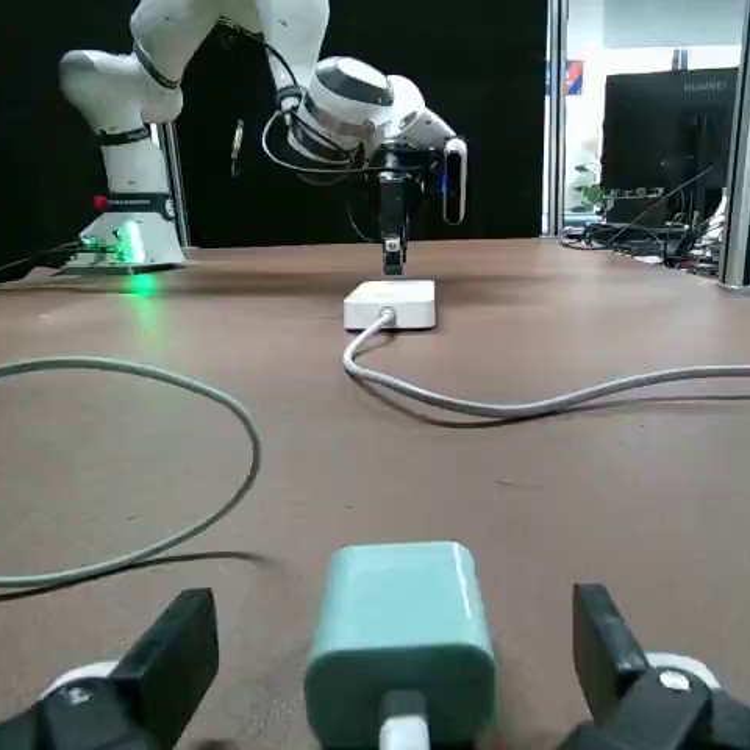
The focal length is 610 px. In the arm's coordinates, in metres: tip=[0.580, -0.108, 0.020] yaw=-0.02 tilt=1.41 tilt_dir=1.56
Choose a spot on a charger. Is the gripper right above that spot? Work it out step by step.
Charger: at (402, 627)
Spot straight below the gripper: (400, 589)
Gap right in the image ≈ 0.002 m
Gap up in the image ≈ -0.018 m
Image right, in the arm's axes = (cos(yaw), sin(yaw)) = (cos(-0.02), sin(-0.02)) = (1.000, -0.020)
Image up, in the arm's axes = (-sin(yaw), cos(yaw)) = (0.020, 1.000)
Move = gap right × image right + gap up × image up = 0.002 × (1.000, -0.020) + (-0.018) × (0.020, 1.000) = (0.002, -0.018) m
Goal = tip + move = (0.580, -0.108) + (0.002, -0.018) = (0.582, -0.126) m
Length of the move = √(0.002² + (-0.018)²) = 0.018 m
Lined up (within 0.02 m)? 0.018 < 0.02, so yes
